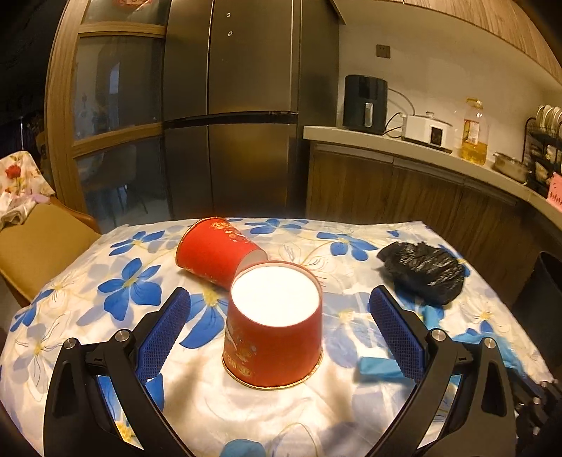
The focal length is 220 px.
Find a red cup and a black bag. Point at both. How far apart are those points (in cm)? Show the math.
Red cup: pixel (213, 251), depth ≈ 20.6 cm
Black bag: pixel (428, 270), depth ≈ 19.1 cm
Difference in the image plane ≈ 22.6 cm
Depth difference = 20.6 - 19.1 = 1.5 cm
Straight-line distance = √(difference in the image plane² + depth difference²) = √(22.6² + 1.5²) = 22.6 cm
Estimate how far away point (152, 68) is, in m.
0.755
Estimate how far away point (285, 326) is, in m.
0.096
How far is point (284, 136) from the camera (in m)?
0.671
